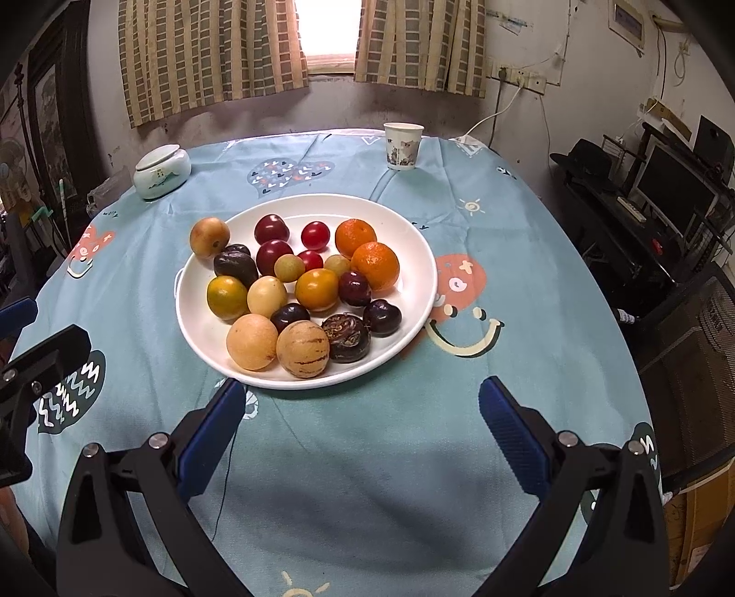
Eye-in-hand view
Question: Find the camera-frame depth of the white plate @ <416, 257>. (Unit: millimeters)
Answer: Somewhere near 281 mm.

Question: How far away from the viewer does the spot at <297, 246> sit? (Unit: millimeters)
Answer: 314 mm.

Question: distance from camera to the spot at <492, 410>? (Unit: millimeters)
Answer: I'd say 96 mm.

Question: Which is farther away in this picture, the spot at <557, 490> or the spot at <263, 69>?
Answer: I think the spot at <263, 69>.

